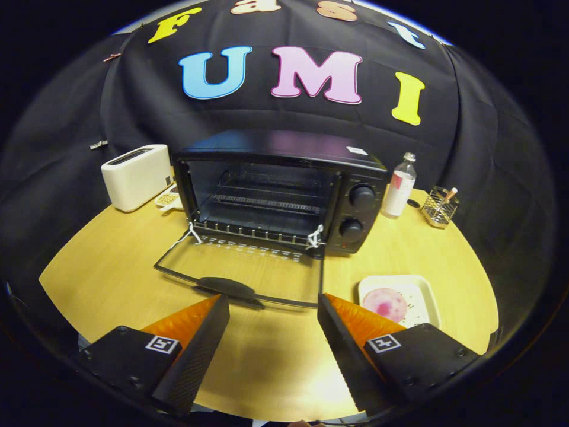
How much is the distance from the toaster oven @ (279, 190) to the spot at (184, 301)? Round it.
13 inches

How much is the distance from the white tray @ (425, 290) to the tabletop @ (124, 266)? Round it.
23 inches

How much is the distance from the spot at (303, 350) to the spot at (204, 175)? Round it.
15 inches

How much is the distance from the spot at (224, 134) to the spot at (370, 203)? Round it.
12 inches

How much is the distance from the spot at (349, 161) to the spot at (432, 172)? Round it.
35 inches

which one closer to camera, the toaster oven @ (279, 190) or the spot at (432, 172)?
The toaster oven @ (279, 190)

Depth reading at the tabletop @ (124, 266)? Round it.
11 inches

